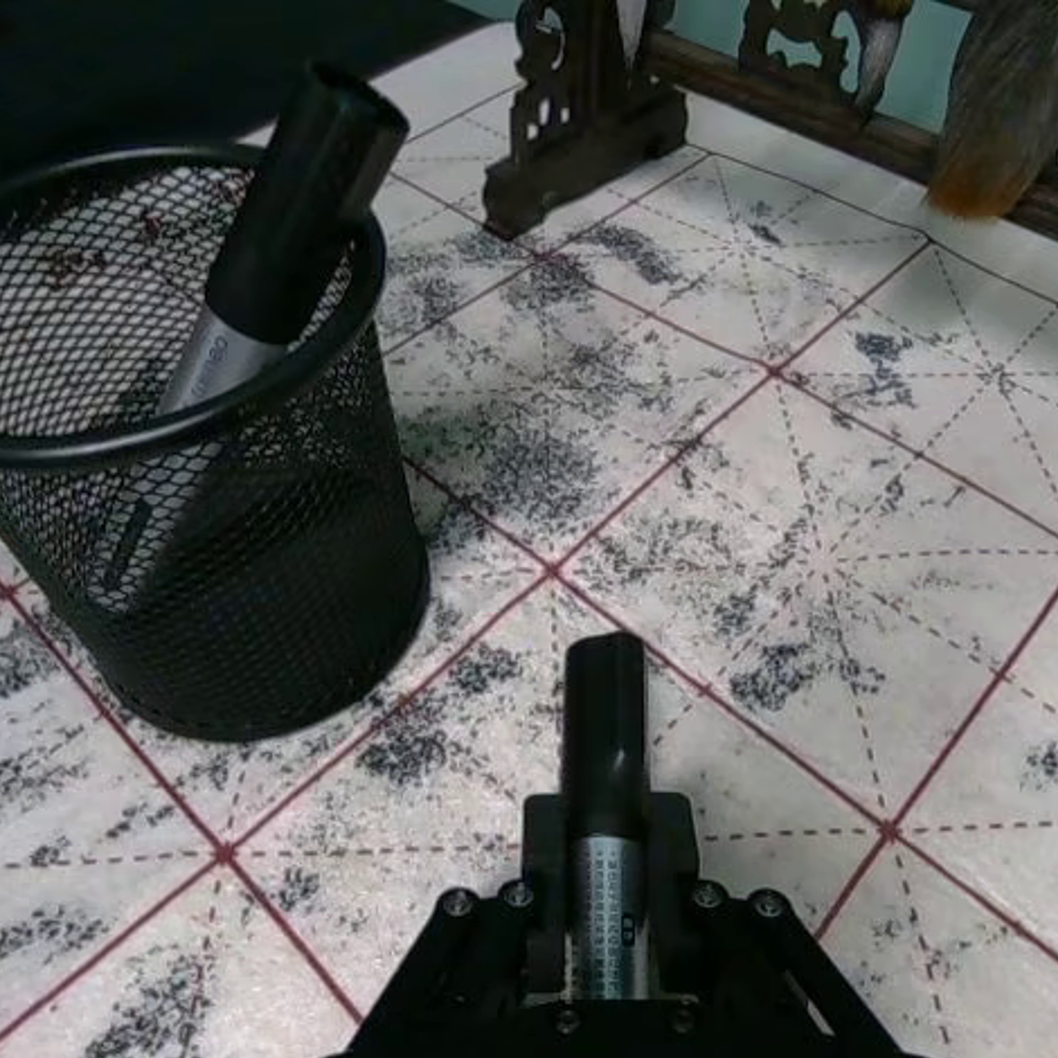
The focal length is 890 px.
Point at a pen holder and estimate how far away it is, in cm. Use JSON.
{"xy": [235, 586], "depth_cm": 16.7}
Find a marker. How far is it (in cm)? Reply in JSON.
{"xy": [608, 768], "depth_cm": 16.2}
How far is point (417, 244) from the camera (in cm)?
32.3
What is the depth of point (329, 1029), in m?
0.17
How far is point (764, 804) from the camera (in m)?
0.19
